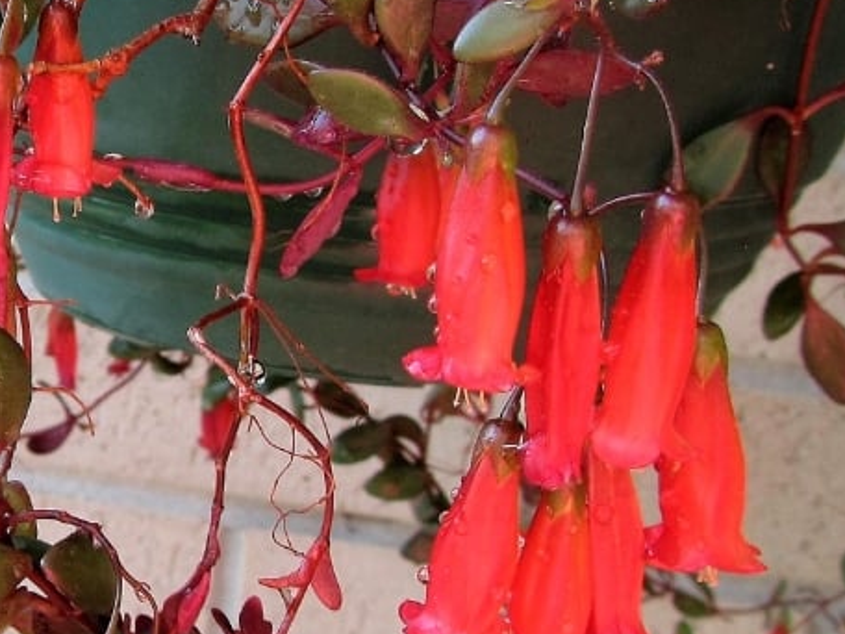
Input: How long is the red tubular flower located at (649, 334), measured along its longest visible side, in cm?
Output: 2.9 cm
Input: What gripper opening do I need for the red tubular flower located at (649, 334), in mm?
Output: 9 mm
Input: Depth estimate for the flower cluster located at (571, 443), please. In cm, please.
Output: 22.5 cm
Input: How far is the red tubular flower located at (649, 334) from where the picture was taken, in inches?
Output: 8.7 in
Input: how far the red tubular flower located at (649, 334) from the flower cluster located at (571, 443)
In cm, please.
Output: 1.4 cm
